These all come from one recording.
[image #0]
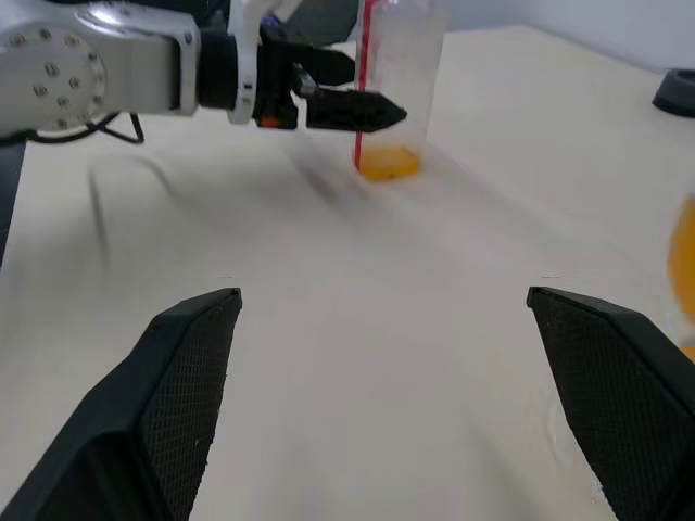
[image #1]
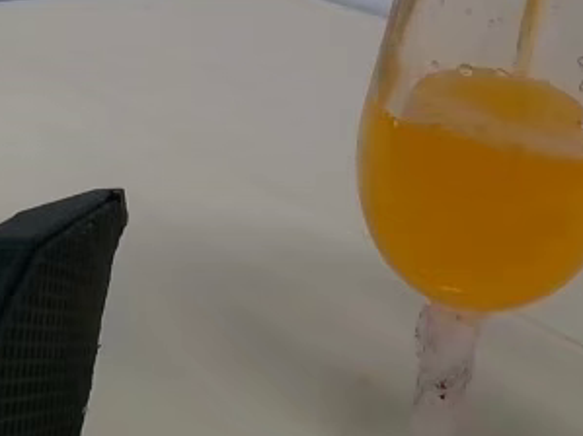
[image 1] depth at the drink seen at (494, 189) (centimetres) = 17.9
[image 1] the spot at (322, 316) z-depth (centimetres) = 32.6
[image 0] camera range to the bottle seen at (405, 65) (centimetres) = 29.5
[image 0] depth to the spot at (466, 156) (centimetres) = 37.7
